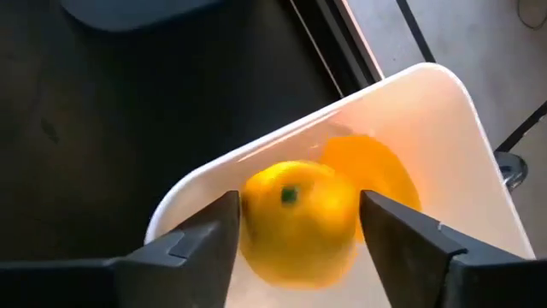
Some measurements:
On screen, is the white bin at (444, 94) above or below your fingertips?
Above
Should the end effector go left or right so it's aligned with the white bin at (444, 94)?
Right
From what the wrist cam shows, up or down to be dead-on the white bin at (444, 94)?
Up
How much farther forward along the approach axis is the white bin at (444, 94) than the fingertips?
28 millimeters
